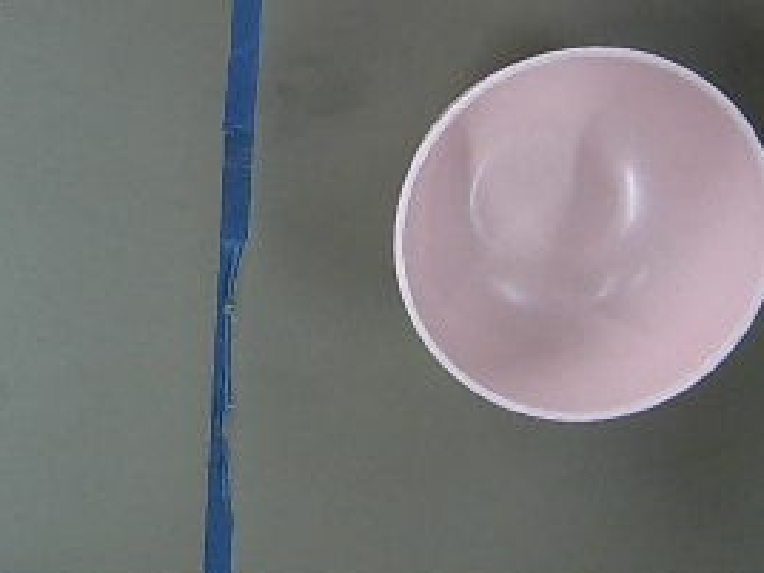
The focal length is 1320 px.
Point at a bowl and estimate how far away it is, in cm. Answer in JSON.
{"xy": [591, 220], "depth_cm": 46.2}
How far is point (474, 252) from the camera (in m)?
0.462
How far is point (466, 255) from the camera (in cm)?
46.0
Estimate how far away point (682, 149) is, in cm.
43.3
